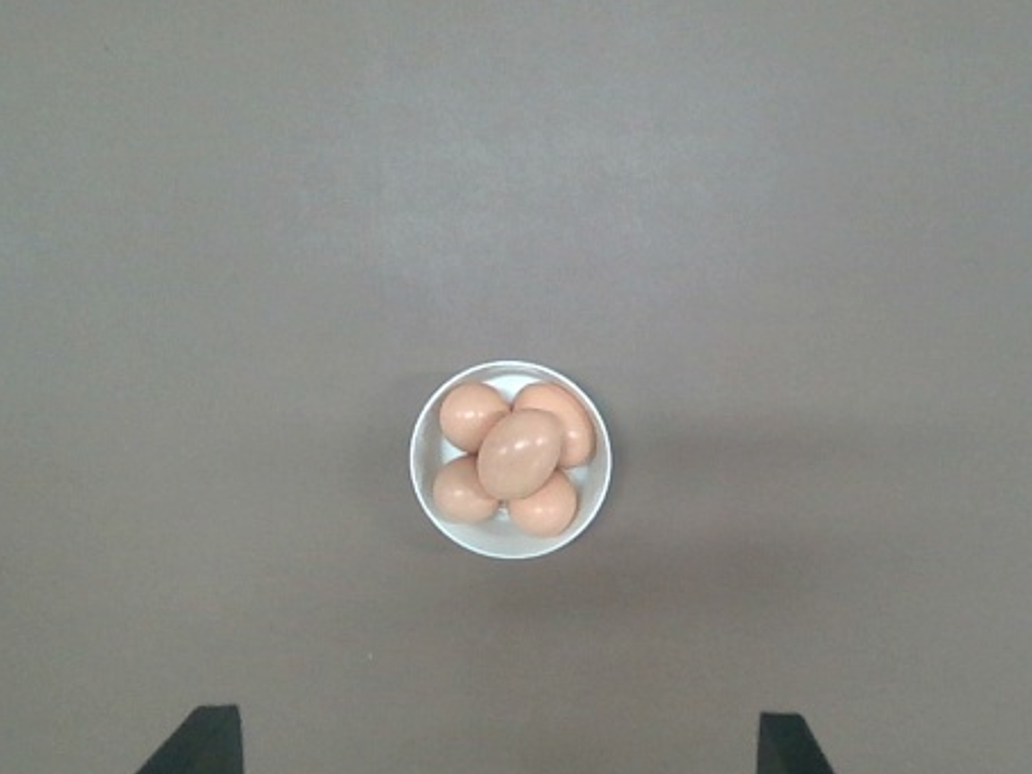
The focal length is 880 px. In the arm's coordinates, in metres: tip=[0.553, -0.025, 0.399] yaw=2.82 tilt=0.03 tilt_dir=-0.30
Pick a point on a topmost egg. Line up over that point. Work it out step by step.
Topmost egg: pixel (520, 450)
Spot straight below the gripper: (557, 446)
Error right in the picture ~ -0.022 m
Error up in the picture ~ -0.001 m
Picture right, in the arm's axes = (cos(yaw), sin(yaw)) = (cos(2.82), sin(2.82)) = (-0.949, 0.316)
Picture up, in the arm's axes = (-sin(yaw), cos(yaw)) = (-0.316, -0.949)
Move = error right * picture right + error up * picture up = -0.022 * (-0.949, 0.316) + (-0.001) * (-0.316, -0.949) = (0.021, -0.006) m
Goal = tip + move = (0.553, -0.025) + (0.021, -0.006) = (0.574, -0.031) m
Distance to move = sqrt(0.021**2 + (-0.006)**2) = 0.022 m
Lined up before moving (within 0.02 m)? 0.022 >= 0.02, so no
